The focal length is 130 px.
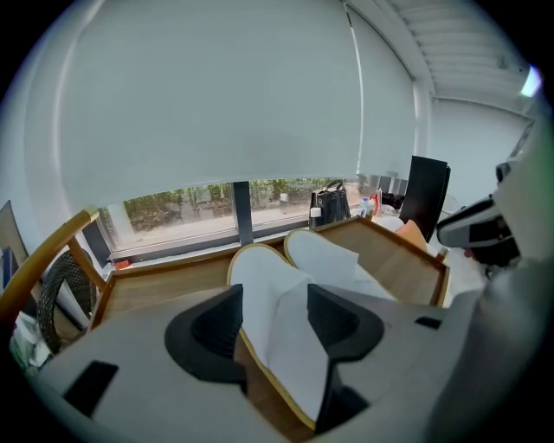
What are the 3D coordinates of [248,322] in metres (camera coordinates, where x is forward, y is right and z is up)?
(0.139, -0.036, -0.128)

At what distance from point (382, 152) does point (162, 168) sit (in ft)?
5.196

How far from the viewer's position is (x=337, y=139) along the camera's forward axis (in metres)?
0.671

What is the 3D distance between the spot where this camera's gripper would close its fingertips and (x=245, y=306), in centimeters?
6.6

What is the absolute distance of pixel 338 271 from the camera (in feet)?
0.525

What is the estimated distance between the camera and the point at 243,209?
2.157 ft

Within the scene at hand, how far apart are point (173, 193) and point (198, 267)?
69.1 cm

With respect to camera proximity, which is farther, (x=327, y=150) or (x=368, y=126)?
(x=368, y=126)

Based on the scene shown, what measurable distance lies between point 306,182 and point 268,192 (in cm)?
35.3

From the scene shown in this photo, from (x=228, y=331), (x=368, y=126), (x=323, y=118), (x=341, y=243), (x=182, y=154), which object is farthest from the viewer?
(x=368, y=126)

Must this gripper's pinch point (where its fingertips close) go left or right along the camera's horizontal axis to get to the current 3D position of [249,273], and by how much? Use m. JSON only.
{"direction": "left", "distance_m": 0.041}

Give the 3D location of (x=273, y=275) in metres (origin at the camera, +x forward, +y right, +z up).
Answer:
(0.153, -0.005, -0.066)

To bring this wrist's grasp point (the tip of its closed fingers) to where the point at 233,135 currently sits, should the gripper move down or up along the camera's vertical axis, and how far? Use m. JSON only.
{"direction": "up", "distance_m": 0.401}

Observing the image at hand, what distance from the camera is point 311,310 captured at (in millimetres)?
85

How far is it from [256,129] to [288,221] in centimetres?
60.7

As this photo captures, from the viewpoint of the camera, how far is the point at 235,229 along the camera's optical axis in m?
0.777

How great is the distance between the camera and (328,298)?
0.222 feet

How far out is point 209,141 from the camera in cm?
42.8

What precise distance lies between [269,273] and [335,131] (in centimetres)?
84.8

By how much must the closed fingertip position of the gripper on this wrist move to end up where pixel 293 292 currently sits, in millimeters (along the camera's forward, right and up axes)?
(28, 11, -29)

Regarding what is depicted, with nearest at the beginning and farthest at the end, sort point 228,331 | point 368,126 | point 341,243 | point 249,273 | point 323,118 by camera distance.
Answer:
point 228,331, point 249,273, point 341,243, point 323,118, point 368,126

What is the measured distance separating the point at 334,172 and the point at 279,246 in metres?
0.702

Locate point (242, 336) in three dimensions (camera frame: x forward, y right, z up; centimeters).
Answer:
(12.4, -4.1, -13.7)

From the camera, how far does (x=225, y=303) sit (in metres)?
0.068

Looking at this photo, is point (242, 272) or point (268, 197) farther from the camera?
point (268, 197)

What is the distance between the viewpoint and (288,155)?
58.8 centimetres

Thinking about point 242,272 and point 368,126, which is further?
point 368,126
